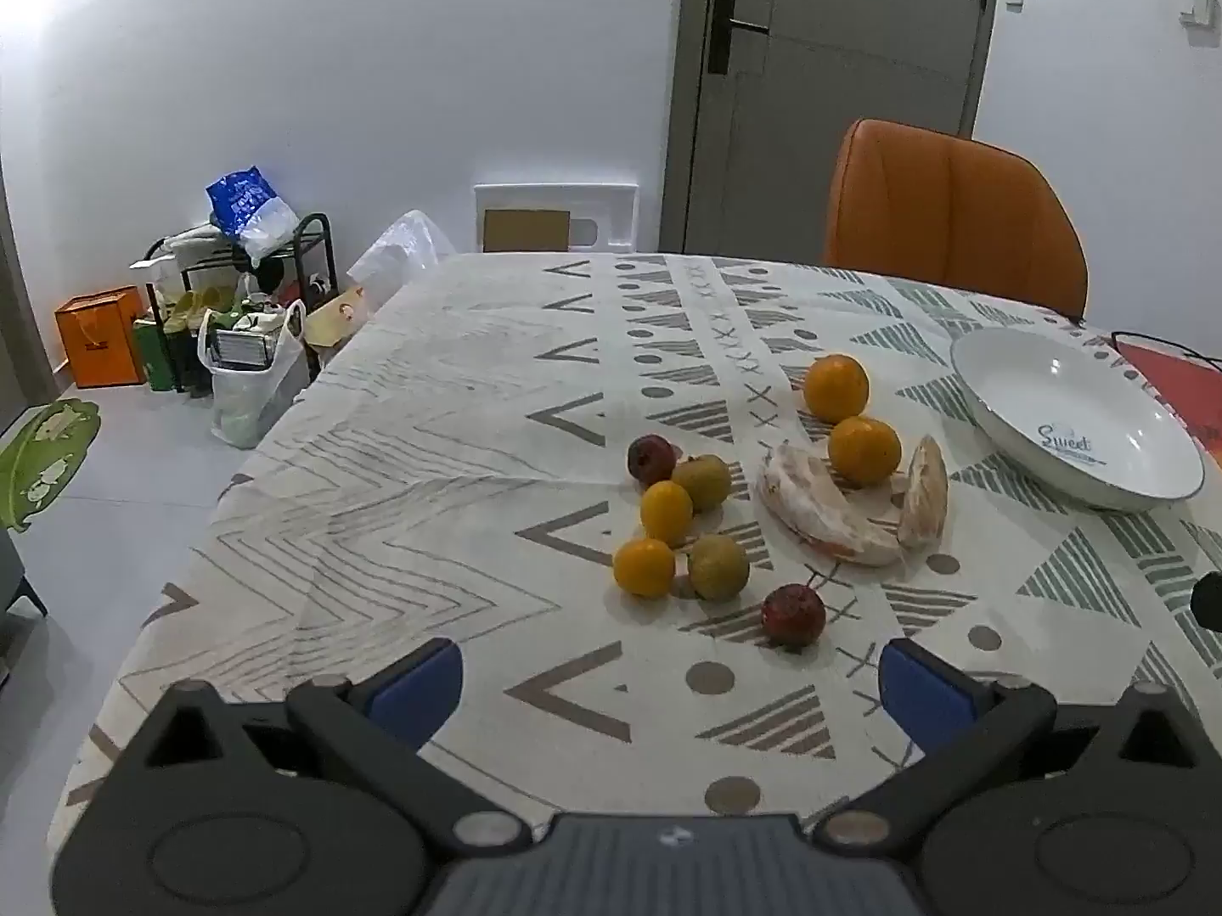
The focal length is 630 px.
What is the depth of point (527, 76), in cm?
137.0
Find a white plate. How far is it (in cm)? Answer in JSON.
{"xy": [1059, 412], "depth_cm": 40.9}
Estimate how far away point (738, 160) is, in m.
1.558
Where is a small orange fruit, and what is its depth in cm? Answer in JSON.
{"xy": [865, 446], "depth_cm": 31.1}
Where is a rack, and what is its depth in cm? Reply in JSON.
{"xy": [308, 238], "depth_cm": 148.2}
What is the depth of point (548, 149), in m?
1.509
